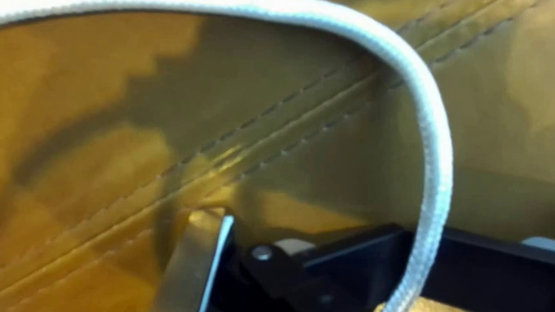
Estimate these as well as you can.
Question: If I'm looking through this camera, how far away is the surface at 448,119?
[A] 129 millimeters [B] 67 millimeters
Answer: A

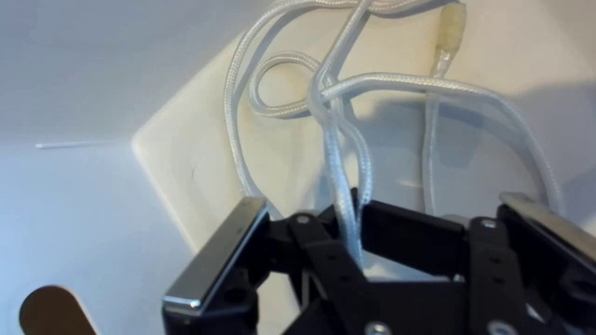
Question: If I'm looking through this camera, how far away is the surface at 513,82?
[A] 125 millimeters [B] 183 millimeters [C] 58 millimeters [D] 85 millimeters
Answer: B

